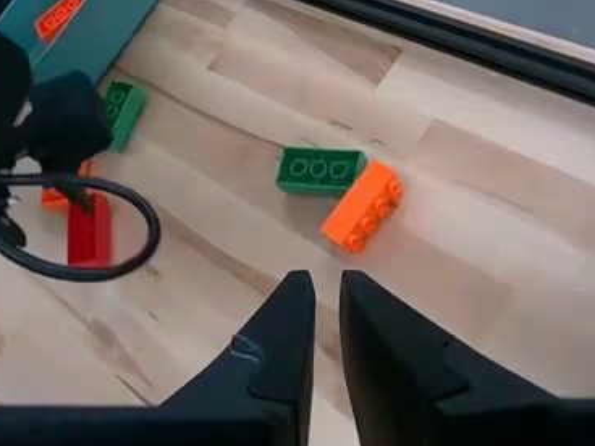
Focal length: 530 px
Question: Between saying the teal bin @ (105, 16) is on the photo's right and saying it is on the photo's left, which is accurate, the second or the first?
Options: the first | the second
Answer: the second

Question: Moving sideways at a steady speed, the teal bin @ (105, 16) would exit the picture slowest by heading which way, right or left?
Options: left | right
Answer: right

